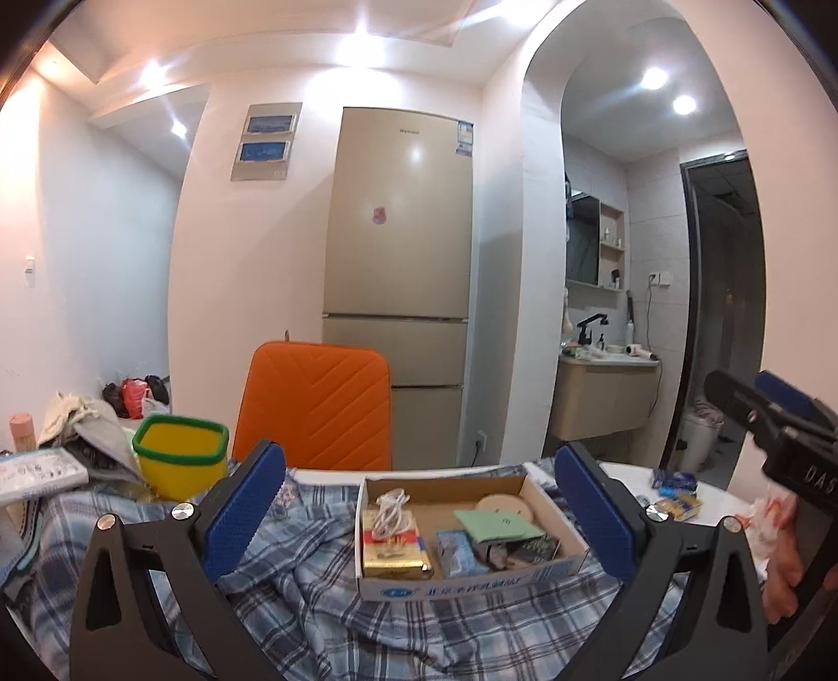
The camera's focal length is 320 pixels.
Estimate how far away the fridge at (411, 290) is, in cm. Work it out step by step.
Actual size ≈ 50.1 cm
Opposite edges: (325, 286), (469, 293)
Apparent size = √((469 - 325)² + (293 - 286)²) = 144 px
Distance = focal length · actual size / apparent size = 320 · 50.1 / 144 = 111.3 cm
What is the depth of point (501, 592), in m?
0.241
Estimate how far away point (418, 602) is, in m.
0.236
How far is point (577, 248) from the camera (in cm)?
172.0
